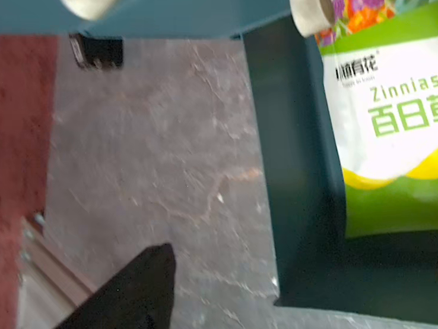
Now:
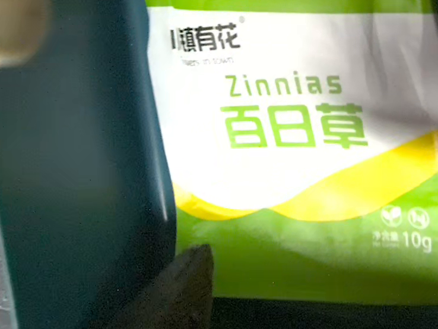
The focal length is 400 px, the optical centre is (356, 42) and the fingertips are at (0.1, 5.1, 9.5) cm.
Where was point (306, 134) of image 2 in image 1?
[422, 118]
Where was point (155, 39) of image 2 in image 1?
[327, 76]
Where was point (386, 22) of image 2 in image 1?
out of view
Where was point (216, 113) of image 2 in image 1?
[366, 114]
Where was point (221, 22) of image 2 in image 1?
[365, 55]
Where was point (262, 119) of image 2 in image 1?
[394, 113]
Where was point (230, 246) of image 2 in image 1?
[382, 203]
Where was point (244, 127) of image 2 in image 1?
[384, 120]
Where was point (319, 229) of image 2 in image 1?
out of view
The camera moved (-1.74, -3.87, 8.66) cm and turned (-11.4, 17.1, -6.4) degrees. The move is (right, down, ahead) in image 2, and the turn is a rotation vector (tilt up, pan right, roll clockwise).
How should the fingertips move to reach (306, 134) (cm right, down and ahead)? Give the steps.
In image 1: (422, 118)
Lens distortion: small
With the camera's turn undone = (422, 118) rotated by (11.4, -17.1, 6.4) degrees = (297, 37)
Parallax in y = 37 - 134 = -97 px
Pixels from centre = 37 - 42 = -5 px
Depth = (focal length * move down - pixels from centre * move ahead) / parallax = (400 * (-3.87) - (-5) * 8.66) / (-97) = (-1548 - (-43.3)) / (-97) = -1504.7 / (-97) = 15.5 cm
Right of the camera ≈ -2.0 cm
Down from the camera ≈ 3.3 cm
From the fingertips = (right, down, depth) - fingertips = (-2.0, 3.3, 15.5) - (0.1, 5.1, 9.5) = (-2.1, -1.8, 6.0) cm
Between the fingers? no
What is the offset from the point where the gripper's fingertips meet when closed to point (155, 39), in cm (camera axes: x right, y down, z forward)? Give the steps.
In image 1: (327, 76)
Lens distortion: small, but non-square pixels can throw off triangulation
Depth ≈ 15.8 cm
Right of the camera = (x - centre x) * depth / focal length = (155 - 356) * 15.8 / 400 = -7.9 cm
Down from the camera = (y - centre y) * depth / focal length = (39 - 42) * 15.8 / 400 = -0.1 cm
From the fingertips = (right, down, depth) - fingertips = (-7.9, -0.1, 15.8) - (0.1, 5.1, 9.5) = (-8.0, -5.2, 6.3) cm
Between the fingers? no
